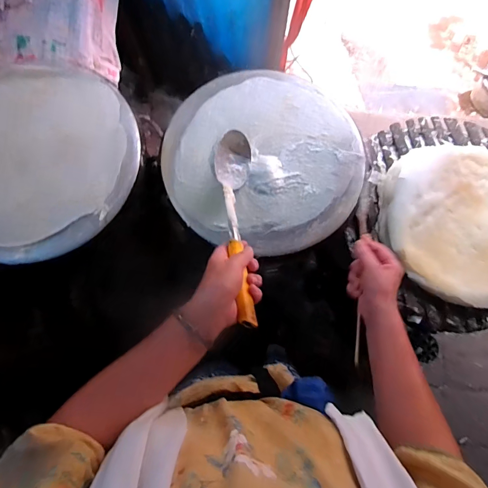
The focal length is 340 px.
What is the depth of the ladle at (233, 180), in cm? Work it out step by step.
Endpoints: (231, 129), (238, 322)
Real span ≈ 28.4 cm
Span in pixels = sqrt((238 - 231)^2 + (322 - 129)^2) = 193 px
Depth = focal length * real span / span in pixels = 340 * 28.4 / 193 = 50.0 cm
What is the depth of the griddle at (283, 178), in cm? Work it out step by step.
Endpoints: (159, 163), (365, 163)
Real span ≈ 38.5 cm
Span in pixels = 365 - 159 = 206 px
Depth = focal length * real span / span in pixels = 340 * 38.5 / 206 = 63.5 cm
